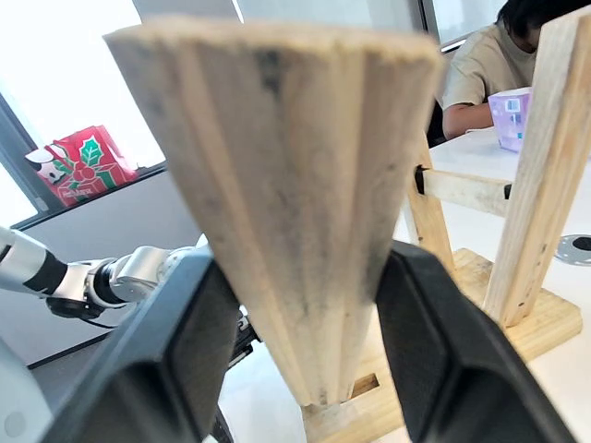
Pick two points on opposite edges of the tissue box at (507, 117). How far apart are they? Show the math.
True size ≈ 11.8 cm
Endpoints: (504, 148), (510, 91)
Apparent size = √((510 − 504)² + (148 − 91)²) = 57 px
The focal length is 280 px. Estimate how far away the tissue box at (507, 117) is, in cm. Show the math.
Depth = focal length × true size ÷ apparent size = 280 × 11.8 ÷ 57 = 58.0 cm
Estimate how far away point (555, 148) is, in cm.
13.7
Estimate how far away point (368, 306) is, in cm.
8.8
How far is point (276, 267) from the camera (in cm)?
6.8
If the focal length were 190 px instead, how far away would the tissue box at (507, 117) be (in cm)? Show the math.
Depth = focal length × true size ÷ apparent size = 190 × 11.8 ÷ 57 = 39.3 cm
